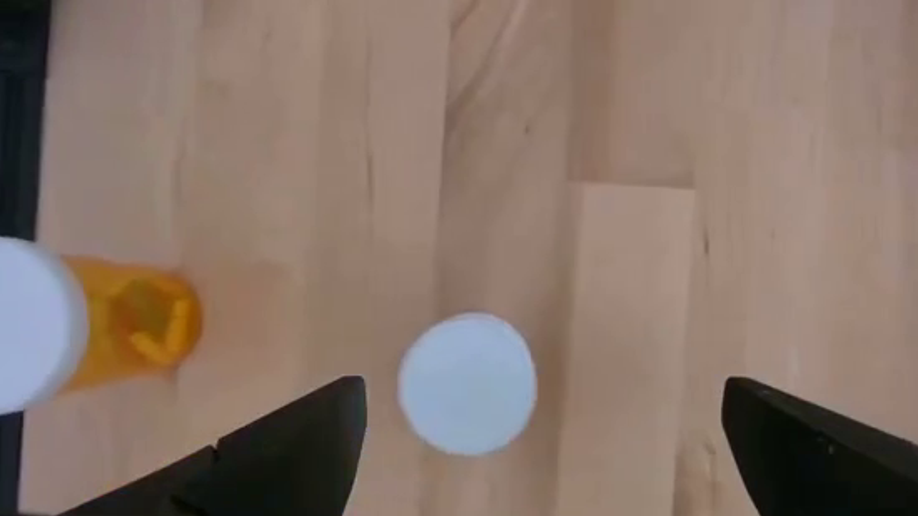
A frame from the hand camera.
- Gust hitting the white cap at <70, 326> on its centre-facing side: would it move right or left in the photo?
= left
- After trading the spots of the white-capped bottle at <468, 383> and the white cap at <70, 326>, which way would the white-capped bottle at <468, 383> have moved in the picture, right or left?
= left
